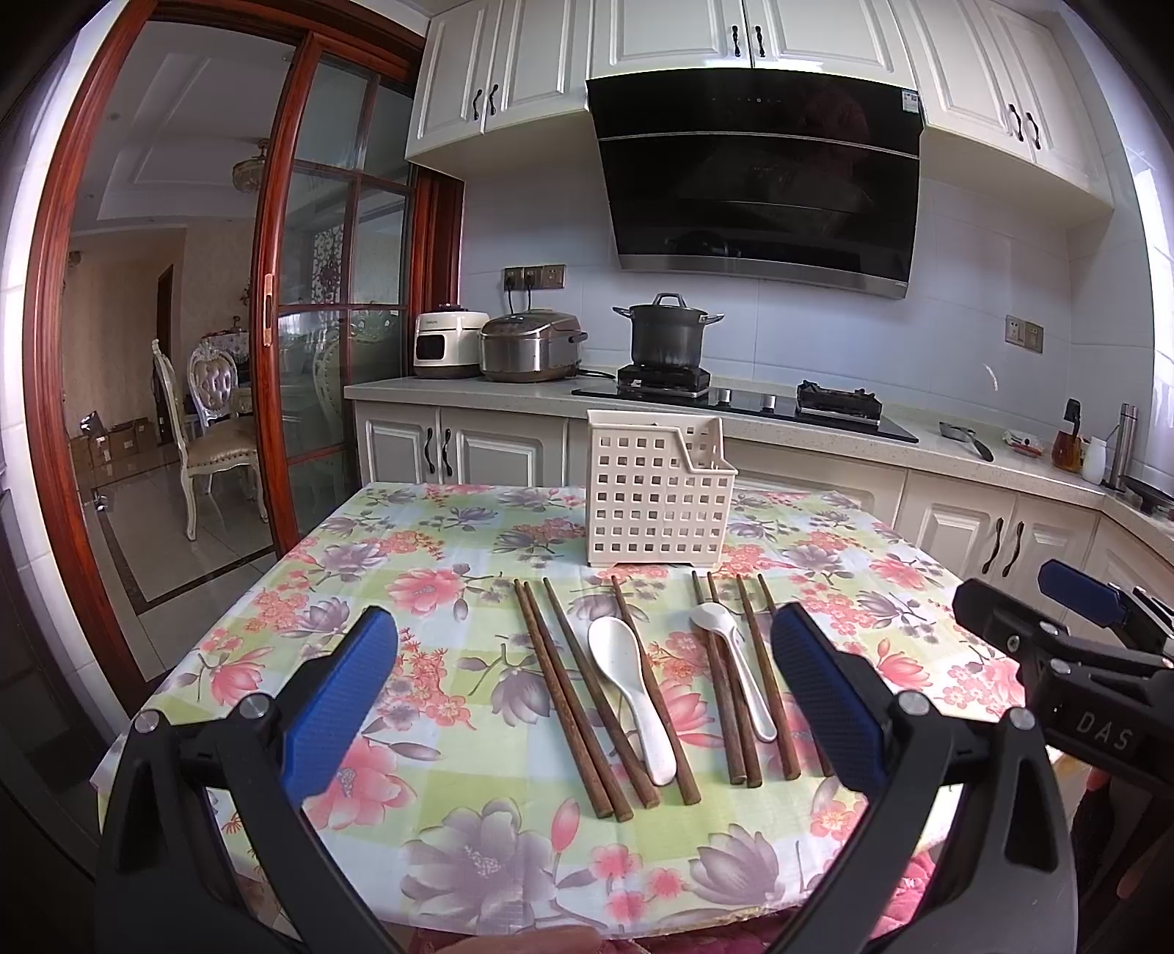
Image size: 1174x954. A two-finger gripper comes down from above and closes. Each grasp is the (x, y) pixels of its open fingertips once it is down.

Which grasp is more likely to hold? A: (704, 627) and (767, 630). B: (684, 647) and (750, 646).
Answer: B

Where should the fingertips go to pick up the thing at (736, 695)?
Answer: [[688, 677], [768, 666]]

